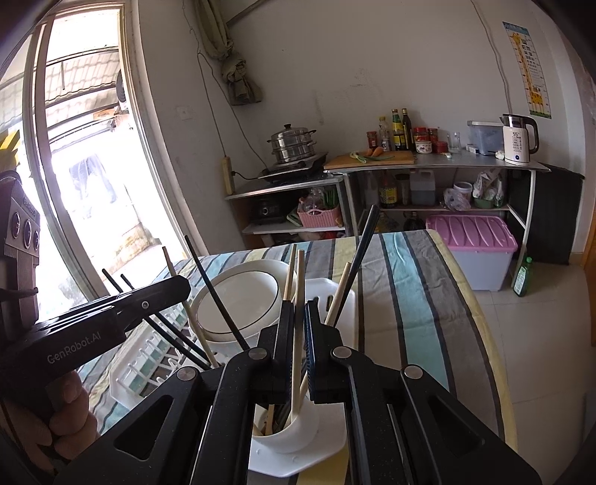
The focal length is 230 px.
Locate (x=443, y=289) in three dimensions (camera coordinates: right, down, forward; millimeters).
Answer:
(207, 54, 271)

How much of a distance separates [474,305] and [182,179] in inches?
49.18

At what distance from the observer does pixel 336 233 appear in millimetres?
1202

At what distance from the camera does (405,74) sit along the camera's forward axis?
35.23 inches

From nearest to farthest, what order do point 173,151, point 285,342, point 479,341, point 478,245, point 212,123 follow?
point 285,342, point 479,341, point 478,245, point 173,151, point 212,123

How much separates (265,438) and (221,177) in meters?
1.38

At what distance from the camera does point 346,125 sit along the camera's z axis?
46.11 inches

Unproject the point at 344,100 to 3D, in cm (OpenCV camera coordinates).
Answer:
(28.2, -86.5, 109.9)

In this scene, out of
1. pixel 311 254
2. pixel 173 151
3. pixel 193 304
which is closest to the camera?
pixel 193 304

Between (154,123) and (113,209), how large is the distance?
1.66 m

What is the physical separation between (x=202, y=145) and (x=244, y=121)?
375 mm

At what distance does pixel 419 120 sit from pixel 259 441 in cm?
144.4

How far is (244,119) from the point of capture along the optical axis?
1342 mm

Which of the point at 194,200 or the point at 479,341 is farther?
the point at 194,200

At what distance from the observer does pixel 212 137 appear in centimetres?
122.8

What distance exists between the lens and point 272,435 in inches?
4.97

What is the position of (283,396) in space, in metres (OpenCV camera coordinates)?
(-0.004, 0.047, 0.063)

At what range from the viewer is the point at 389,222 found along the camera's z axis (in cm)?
122.8

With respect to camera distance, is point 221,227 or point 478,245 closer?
point 478,245

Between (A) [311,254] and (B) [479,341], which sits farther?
(A) [311,254]

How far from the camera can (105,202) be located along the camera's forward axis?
5.846 ft

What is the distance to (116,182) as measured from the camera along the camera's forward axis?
1862mm

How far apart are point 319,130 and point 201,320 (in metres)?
1.30
